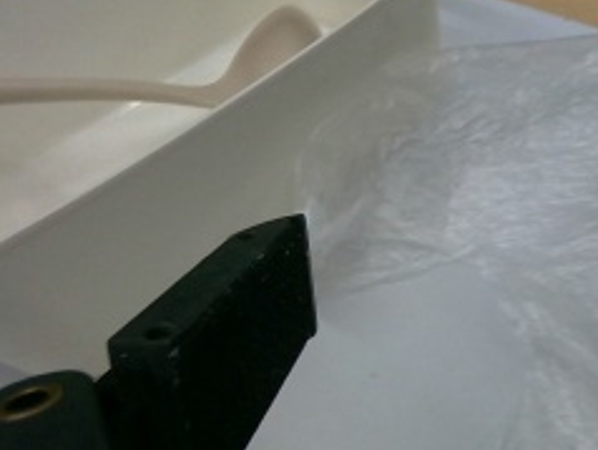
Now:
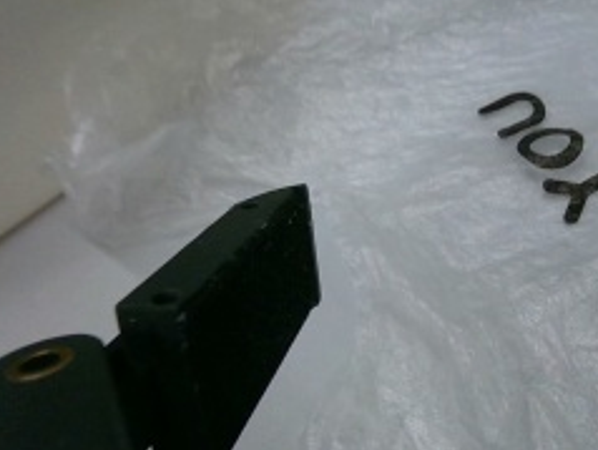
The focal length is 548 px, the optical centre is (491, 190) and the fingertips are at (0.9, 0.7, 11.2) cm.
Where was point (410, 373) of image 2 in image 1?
[576, 410]
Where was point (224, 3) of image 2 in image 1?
[397, 96]
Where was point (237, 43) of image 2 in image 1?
[403, 128]
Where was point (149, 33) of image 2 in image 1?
[345, 123]
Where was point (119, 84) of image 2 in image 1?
[326, 165]
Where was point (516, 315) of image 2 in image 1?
out of view
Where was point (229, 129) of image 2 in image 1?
[397, 199]
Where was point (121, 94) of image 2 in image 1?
[328, 173]
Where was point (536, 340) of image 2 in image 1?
out of view
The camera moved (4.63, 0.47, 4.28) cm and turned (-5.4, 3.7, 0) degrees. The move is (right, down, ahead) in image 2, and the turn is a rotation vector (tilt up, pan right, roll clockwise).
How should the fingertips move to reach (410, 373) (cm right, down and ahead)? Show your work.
Match in image 1: (576, 410)
Lens distortion: small
With the camera's turn undone = (576, 410) rotated by (5.4, -3.7, 0) degrees = (538, 351)
Disparity in x = 538 - 410 = 128 px
Pixels from centre = 538 - 491 = 47 px
Depth = (focal length * move right - pixels from centre * move ahead) / disparity = (548 * 4.63 - 47 * 4.28) / 128 = (2537.24 - 201.16) / 128 = 2336.08 / 128 = 18.3 cm
Right of the camera = (x - centre x) * depth / focal length = (410 - 491) * 18.3 / 548 = -2.7 cm
Down from the camera = (y - centre y) * depth / focal length = (373 - 190) * 18.3 / 548 = 6.1 cm
From the fingertips = (right, down, depth) - fingertips = (-2.7, 6.1, 18.3) - (0.9, 0.7, 11.2) = (-3.6, 5.4, 7.1) cm
If I closed now, would that point be between the fingertips? no
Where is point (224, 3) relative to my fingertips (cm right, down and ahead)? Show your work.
Match in image 1: (397, 96)
Lens distortion: small
With the camera's turn undone = (397, 96) rotated by (5.4, -3.7, 0) degrees = (358, 40)
Disparity in x = 358 - 224 = 134 px
Pixels from centre = 358 - 491 = -133 px
Depth = (focal length * move right - pixels from centre * move ahead) / disparity = (548 * 4.63 - (-133) * 4.28) / 134 = (2537.24 - (-569.24)) / 134 = 3106.48 / 134 = 23.2 cm
Right of the camera = (x - centre x) * depth / focal length = (224 - 491) * 23.2 / 548 = -11.3 cm
Down from the camera = (y - centre y) * depth / focal length = (3 - 190) * 23.2 / 548 = -7.9 cm
From the fingertips = (right, down, depth) - fingertips = (-11.3, -7.9, 23.2) - (0.9, 0.7, 11.2) = (-12.2, -8.6, 12.0) cm
If I closed now, would that point be between the fingertips? no
